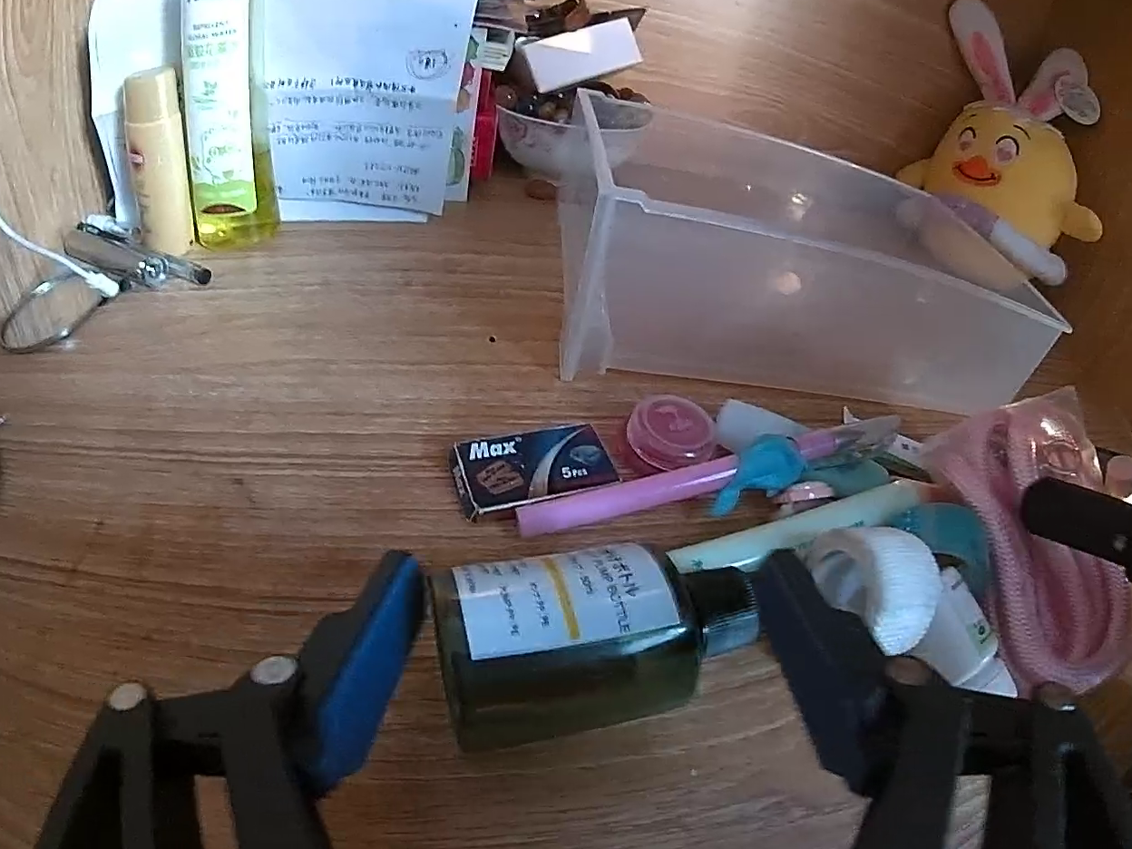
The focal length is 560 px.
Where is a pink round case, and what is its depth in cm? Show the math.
Location: (669, 432)
Edges: (626, 439), (714, 423)
Size in the image = √((714 − 626)² + (439 − 423)²) = 89 px
Real size ≈ 3.1 cm
Distance = focal length × real size ÷ size in the image = 560 × 3.1 ÷ 89 = 19.5 cm
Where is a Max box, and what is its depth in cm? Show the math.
Location: (533, 469)
Edges: (453, 483), (604, 447)
Size in the image = √((604 − 453)² + (483 − 447)²) = 155 px
Real size ≈ 5.0 cm
Distance = focal length × real size ÷ size in the image = 560 × 5.0 ÷ 155 = 18.1 cm
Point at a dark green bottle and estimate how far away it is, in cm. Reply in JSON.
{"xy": [565, 646], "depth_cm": 9.9}
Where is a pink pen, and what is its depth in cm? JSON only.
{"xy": [629, 495], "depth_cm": 16.7}
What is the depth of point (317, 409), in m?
0.174
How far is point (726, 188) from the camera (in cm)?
31.2
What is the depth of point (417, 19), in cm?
19.4
